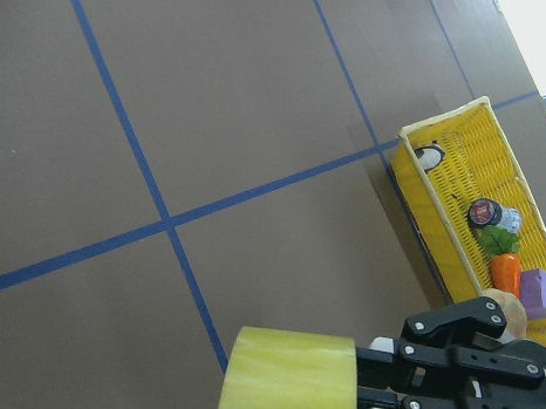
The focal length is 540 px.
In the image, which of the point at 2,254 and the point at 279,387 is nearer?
the point at 279,387

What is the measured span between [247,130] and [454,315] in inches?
14.43

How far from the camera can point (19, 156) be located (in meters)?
0.420

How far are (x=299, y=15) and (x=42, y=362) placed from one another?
563 mm

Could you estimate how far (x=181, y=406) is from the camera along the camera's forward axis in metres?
0.452

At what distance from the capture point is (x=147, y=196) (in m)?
0.491

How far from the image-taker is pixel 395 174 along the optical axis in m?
0.791

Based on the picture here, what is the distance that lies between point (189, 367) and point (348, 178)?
13.67 inches

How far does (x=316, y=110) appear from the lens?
0.713 m

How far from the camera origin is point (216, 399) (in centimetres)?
47.8

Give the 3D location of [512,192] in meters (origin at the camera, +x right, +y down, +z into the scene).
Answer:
(0.396, -0.020, 0.923)

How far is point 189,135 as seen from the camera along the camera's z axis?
549 mm

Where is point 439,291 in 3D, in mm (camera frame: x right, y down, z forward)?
(234, 122, 781)

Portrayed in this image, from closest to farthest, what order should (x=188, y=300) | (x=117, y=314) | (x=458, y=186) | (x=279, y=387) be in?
(x=279, y=387) → (x=117, y=314) → (x=188, y=300) → (x=458, y=186)

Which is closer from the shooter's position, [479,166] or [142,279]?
[142,279]

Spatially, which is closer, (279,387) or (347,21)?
(279,387)

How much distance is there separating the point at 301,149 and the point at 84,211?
0.303m

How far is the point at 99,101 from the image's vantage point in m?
0.487

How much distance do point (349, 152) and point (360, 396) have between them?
1.643 ft

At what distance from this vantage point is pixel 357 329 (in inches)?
25.01

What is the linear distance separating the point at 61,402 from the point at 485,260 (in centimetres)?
69.7

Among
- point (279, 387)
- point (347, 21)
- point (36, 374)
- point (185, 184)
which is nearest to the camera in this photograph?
point (279, 387)

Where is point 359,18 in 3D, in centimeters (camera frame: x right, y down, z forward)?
(13.6, -29.5, 86.6)
